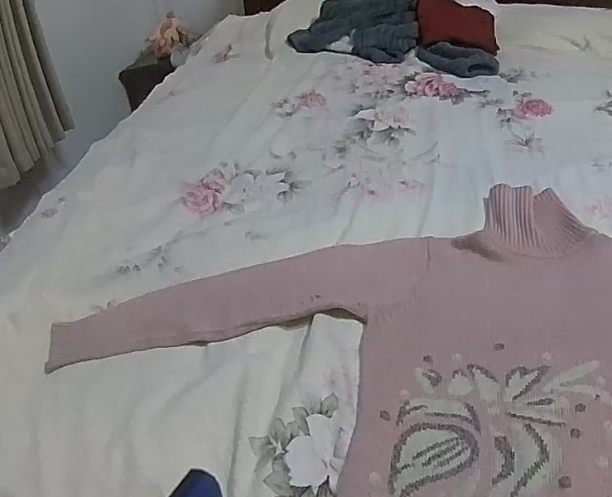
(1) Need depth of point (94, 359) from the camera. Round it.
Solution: Roughly 61 cm
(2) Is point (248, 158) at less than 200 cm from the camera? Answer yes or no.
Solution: Yes
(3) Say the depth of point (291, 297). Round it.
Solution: Roughly 65 cm
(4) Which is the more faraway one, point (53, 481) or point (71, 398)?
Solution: Point (71, 398)
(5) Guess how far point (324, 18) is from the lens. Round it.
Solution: Roughly 149 cm
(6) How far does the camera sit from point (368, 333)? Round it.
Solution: Roughly 58 cm
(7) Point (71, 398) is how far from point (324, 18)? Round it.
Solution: Roughly 132 cm
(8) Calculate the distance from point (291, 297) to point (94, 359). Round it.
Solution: Roughly 27 cm
